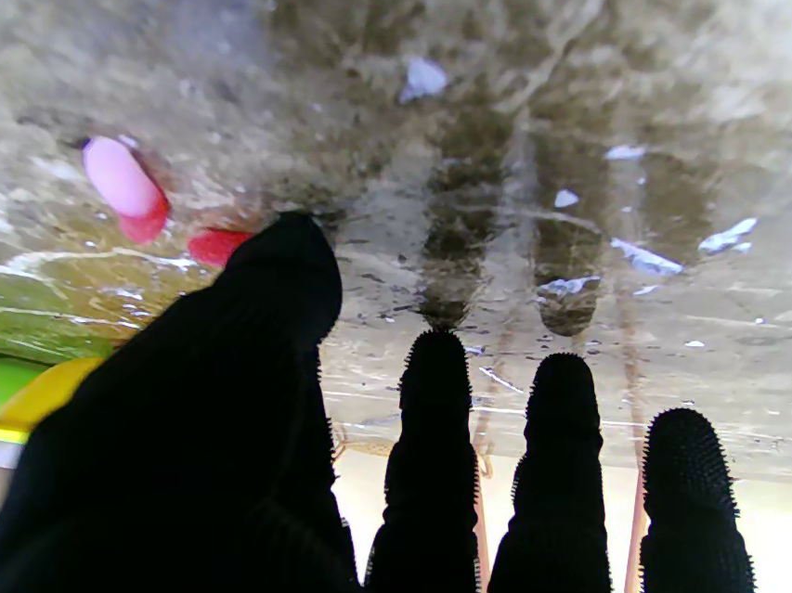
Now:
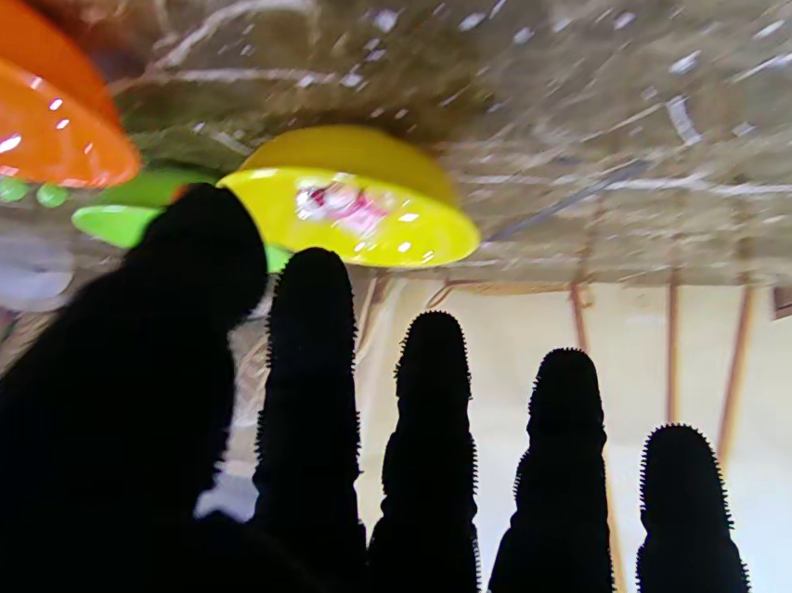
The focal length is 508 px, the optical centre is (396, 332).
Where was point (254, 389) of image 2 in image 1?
hidden
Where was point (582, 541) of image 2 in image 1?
on the gripper
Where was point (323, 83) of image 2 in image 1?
[101, 323]
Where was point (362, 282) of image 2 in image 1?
hidden
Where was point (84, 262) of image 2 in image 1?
out of view
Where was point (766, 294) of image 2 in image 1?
hidden
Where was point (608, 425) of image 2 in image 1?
out of view
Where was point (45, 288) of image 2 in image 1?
out of view
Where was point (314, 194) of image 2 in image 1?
hidden
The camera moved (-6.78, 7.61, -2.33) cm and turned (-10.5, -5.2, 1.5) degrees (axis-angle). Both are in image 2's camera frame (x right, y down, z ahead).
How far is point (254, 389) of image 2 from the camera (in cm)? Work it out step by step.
In image 1: hidden, so can't triangulate
Depth by eye ~ 66.2 cm
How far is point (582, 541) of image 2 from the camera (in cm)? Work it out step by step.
In image 1: it moves with the camera, so can't triangulate
Depth by eye ~ 10.4 cm
